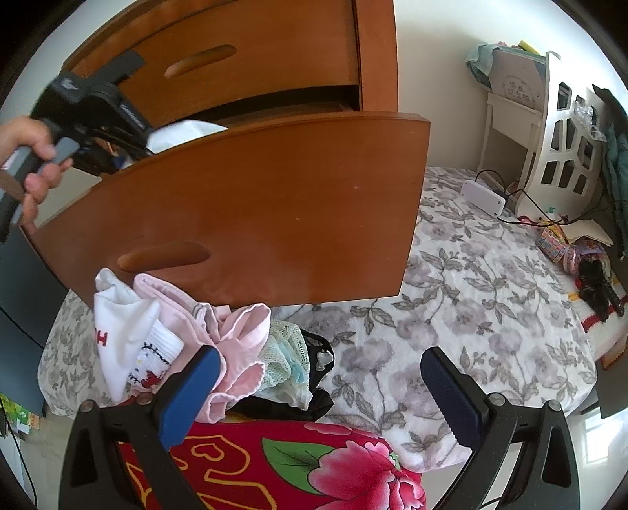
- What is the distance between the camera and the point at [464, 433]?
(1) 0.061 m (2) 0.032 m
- (1)
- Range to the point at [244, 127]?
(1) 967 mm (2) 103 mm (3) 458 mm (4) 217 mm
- (2)
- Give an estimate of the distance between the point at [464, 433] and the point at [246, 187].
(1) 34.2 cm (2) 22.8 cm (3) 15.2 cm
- (3)
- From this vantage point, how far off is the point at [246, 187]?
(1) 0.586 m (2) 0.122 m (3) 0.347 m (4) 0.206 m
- (2)
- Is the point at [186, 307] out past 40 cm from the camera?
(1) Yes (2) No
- (2)
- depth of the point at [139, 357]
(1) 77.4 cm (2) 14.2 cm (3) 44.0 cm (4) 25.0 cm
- (2)
